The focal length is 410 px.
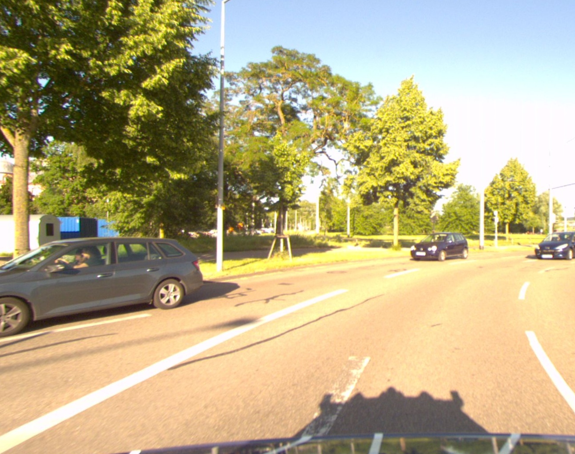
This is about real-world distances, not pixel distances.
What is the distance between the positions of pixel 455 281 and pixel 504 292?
2523 mm

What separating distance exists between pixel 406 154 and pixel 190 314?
792 inches

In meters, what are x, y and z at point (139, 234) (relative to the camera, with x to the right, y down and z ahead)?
(-9.10, 0.50, 29.48)

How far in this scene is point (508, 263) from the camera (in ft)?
57.0

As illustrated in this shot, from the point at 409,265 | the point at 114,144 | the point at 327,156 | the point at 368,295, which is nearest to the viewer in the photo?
the point at 368,295

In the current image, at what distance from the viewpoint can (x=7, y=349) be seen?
6.91m

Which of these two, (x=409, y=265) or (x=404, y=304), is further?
(x=409, y=265)

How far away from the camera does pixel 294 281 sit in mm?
13525

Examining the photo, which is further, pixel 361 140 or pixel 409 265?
pixel 361 140

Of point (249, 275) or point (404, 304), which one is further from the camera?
point (249, 275)

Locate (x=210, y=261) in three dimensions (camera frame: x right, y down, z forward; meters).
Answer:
(-3.28, 1.62, 20.21)

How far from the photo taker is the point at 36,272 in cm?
753

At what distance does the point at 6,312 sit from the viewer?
6985mm

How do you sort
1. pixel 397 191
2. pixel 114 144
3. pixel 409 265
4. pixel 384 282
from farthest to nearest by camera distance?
1. pixel 397 191
2. pixel 409 265
3. pixel 114 144
4. pixel 384 282

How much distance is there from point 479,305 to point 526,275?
6.23 m

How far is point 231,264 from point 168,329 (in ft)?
35.1

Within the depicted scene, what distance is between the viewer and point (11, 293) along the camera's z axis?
706cm

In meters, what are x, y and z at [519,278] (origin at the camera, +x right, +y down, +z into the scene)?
(7.57, 1.68, 11.88)

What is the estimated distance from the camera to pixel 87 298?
7.68m

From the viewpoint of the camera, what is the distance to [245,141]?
31.8m

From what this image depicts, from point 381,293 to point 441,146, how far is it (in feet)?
56.5

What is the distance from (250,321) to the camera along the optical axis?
7751 mm

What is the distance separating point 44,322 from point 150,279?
166 centimetres
